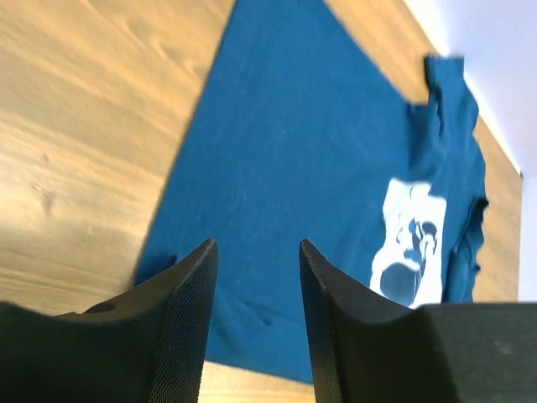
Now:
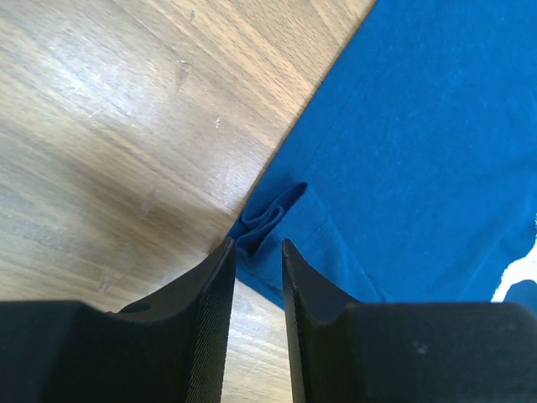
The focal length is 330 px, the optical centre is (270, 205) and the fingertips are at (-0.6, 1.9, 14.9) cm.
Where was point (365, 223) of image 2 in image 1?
[240, 266]
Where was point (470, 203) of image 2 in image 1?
[325, 221]
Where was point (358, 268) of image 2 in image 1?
[239, 304]
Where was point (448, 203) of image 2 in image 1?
[306, 227]
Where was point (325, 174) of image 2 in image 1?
[193, 239]
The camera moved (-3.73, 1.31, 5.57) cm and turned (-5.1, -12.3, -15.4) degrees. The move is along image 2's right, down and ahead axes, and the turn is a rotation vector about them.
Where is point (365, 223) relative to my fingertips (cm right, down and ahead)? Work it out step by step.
Match in image 1: (240, 266)
Lens distortion: small
Corrected for the turn = (240, 266) rotated by (5.1, 12.3, 15.4) degrees = (299, 236)
Shift in x = 299 - 365 = -66 px
Pixels from centre = 299 - 270 = 29 px
Depth = (focal length * move right - pixels from centre * move ahead) / shift = (330 * (-3.73) - 29 * 5.57) / (-66) = (-1230.9 - 161.53) / (-66) = -1392.43 / (-66) = 21.1 cm
Right of the camera = (x - centre x) * depth / focal length = (365 - 270) * 21.1 / 330 = 6.1 cm
Down from the camera = (y - centre y) * depth / focal length = (223 - 205) * 21.1 / 330 = 1.2 cm
From the fingertips = (right, down, depth) - fingertips = (6.1, 1.2, 21.1) - (-0.6, 1.9, 14.9) = (6.7, -0.7, 6.2) cm
Would closing now pinch that exact spot? no
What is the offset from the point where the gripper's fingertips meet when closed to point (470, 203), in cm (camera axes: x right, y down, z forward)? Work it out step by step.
Match in image 1: (325, 221)
Lens distortion: small
Corrected for the turn = (325, 221) rotated by (5.1, 12.3, 15.4) degrees = (398, 217)
Shift in x = 398 - 470 = -72 px
Pixels from centre = 398 - 270 = 128 px
Depth = (focal length * move right - pixels from centre * move ahead) / shift = (330 * (-3.73) - 128 * 5.57) / (-72) = (-1230.9 - 712.96) / (-72) = -1943.86 / (-72) = 27.0 cm
Right of the camera: about 16.6 cm
Down from the camera: about -0.2 cm
From the fingertips = (right, down, depth) - fingertips = (16.6, -0.2, 27.0) - (-0.6, 1.9, 14.9) = (17.2, -2.1, 12.1) cm
Would closing now pinch that exact spot? no
